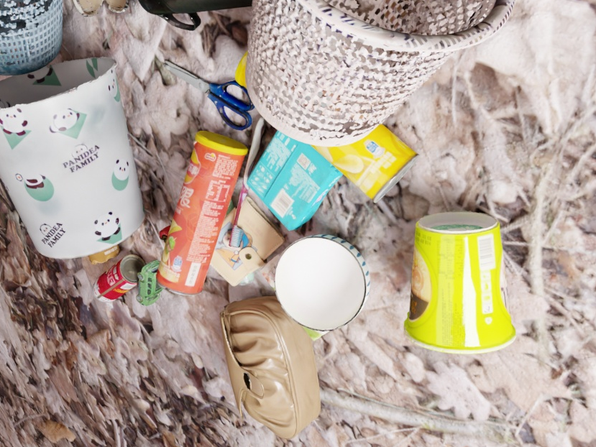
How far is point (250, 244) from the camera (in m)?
0.911
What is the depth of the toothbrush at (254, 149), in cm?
87.2
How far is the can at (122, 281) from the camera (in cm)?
119.5
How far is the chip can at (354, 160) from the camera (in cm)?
72.5
